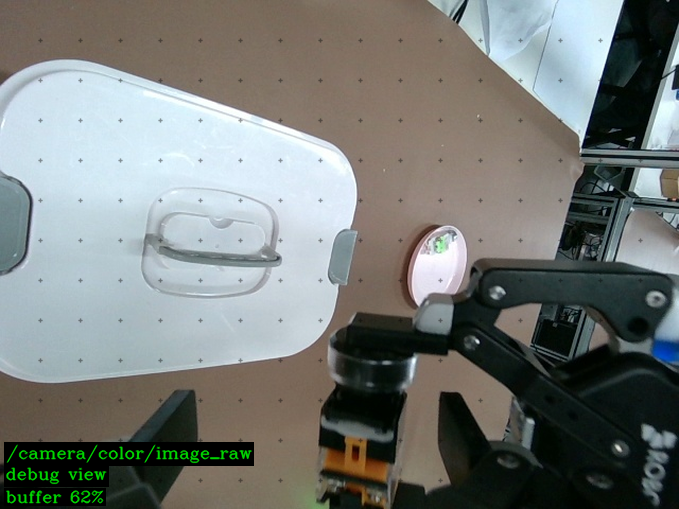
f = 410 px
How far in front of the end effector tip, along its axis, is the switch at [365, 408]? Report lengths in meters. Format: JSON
{"value_m": 0.024}

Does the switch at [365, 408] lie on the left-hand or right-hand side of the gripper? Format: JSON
{"value": "right"}

